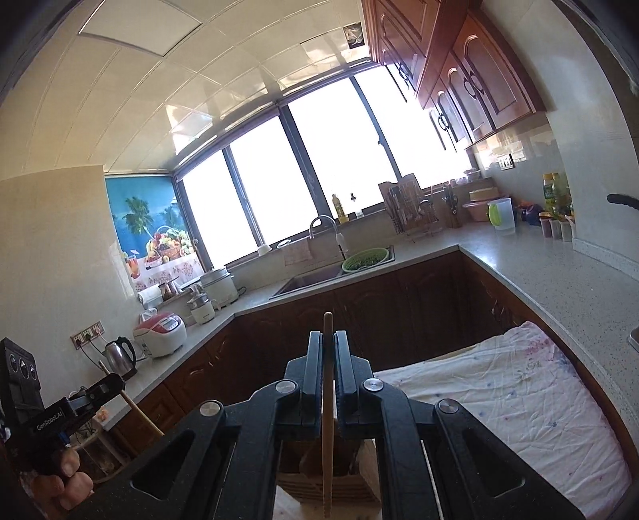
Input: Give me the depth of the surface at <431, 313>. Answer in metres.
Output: The surface at <431, 313> has a depth from the camera of 1.26 meters.
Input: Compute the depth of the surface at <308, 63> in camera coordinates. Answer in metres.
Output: Relative to the camera, the surface at <308, 63> sits at a depth of 1.34 meters.
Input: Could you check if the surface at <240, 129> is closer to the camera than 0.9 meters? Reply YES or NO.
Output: NO.
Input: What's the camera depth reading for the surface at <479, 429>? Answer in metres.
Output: The distance from the camera to the surface at <479, 429> is 0.05 meters.
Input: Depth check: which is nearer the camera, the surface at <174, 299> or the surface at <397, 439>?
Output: Between the surface at <174, 299> and the surface at <397, 439>, the one more in the foreground is the surface at <397, 439>.
